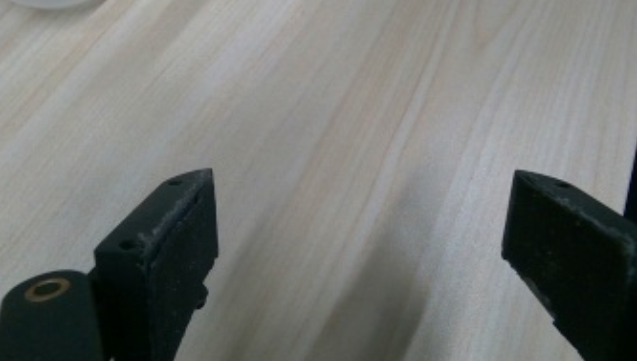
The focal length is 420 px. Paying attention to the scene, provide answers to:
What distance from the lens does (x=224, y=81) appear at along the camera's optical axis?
0.467 ft

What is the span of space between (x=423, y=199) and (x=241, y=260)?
61 mm

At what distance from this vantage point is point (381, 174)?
13.8cm

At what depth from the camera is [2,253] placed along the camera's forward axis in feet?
0.386

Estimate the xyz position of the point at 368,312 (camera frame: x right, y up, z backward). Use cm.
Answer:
(1.5, -3.9, -12.4)

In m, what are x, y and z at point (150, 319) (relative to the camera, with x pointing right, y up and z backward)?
(-0.027, -0.022, -0.066)

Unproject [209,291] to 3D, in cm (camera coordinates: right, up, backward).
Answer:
(-3.1, -3.2, -12.1)

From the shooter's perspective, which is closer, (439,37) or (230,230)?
(230,230)

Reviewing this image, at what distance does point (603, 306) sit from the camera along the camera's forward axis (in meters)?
0.069

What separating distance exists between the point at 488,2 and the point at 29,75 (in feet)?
0.564

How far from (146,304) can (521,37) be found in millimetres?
166

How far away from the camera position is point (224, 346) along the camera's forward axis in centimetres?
11.7

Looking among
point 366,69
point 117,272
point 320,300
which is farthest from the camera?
point 366,69

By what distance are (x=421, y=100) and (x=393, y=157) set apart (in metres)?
0.026

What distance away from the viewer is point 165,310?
0.233 feet

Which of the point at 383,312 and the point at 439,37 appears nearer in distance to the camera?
the point at 383,312

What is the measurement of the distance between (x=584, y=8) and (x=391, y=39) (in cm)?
9.1

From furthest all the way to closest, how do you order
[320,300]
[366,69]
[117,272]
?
[366,69]
[320,300]
[117,272]

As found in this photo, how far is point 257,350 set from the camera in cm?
11.7

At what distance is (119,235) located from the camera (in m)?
0.068

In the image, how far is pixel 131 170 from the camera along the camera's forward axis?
129mm

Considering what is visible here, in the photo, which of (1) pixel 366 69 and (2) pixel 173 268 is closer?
(2) pixel 173 268

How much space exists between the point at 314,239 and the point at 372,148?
1.46 inches
